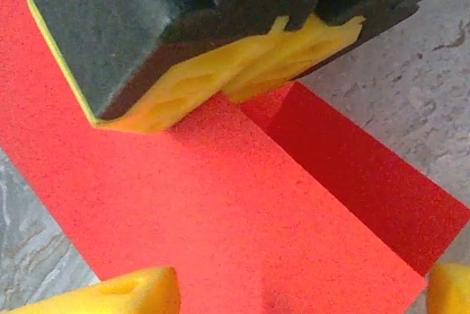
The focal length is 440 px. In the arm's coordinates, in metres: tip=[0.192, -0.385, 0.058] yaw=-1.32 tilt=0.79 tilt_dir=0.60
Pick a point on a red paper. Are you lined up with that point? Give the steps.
Red paper: at (293, 289)
Going straight down, the gripper lands at: (346, 279)
Gap right in the picture ≈ -0.005 m
Gap up in the picture ≈ -0.001 m
Picture right, in the arm's axes = (cos(yaw), sin(yaw)) = (cos(-1.32), sin(-1.32)) = (0.248, -0.969)
Picture up, in the arm's axes = (-sin(yaw), cos(yaw)) = (0.969, 0.248)
Move = gap right * picture right + gap up * picture up = -0.005 * (0.248, -0.969) + (-0.001) * (0.969, 0.248) = (-0.002, 0.005) m
Goal = tip + move = (0.192, -0.385) + (-0.002, 0.005) = (0.190, -0.380) m
Distance to move = sqrt((-0.002)^2 + 0.005^2) = 0.005 m
Lined up (within 0.02 m)? 0.005 < 0.02, so yes
